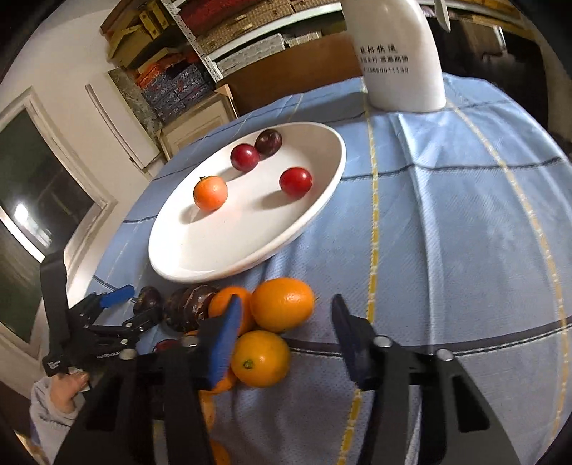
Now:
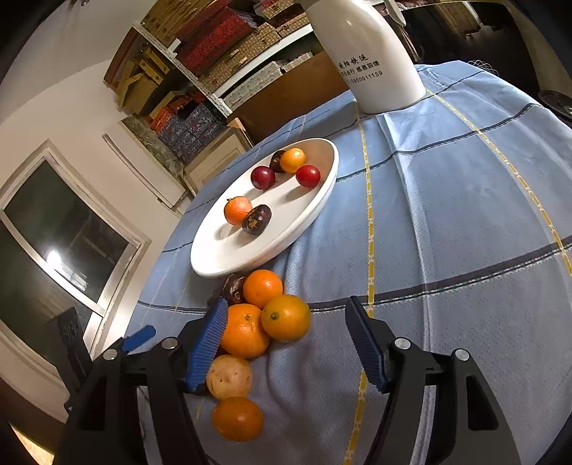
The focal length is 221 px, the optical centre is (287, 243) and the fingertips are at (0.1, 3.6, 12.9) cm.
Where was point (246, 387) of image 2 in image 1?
[209, 425]
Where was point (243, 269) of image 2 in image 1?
[208, 280]
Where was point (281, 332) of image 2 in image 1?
[253, 379]
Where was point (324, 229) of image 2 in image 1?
[315, 241]
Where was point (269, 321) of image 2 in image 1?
[241, 368]
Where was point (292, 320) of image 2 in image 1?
[269, 371]
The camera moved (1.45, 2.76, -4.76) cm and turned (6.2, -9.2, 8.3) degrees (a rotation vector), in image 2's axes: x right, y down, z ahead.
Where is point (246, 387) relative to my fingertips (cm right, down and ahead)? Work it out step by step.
Same point in image 1: (209, 425)
Lens distortion: too large to triangulate
Depth ≈ 14.6 cm
Right of the camera ≈ -3.2 cm
Down from the camera ≈ 11.4 cm
From the fingertips = (right, down, depth) − fingertips = (-3.2, 11.4, 14.6) − (0.1, 3.6, 12.9) = (-3.3, 7.8, 1.7) cm
Would closing now pinch that exact spot? no
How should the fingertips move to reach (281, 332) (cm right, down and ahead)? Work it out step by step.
Same point in image 1: (253, 379)
Lens distortion: too large to triangulate
Depth ≈ 14.6 cm
Right of the camera ≈ -0.4 cm
Down from the camera ≈ 6.2 cm
From the fingertips = (right, down, depth) − fingertips = (-0.4, 6.2, 14.6) − (0.1, 3.6, 12.9) = (-0.5, 2.6, 1.7) cm
Would closing now pinch that exact spot? no
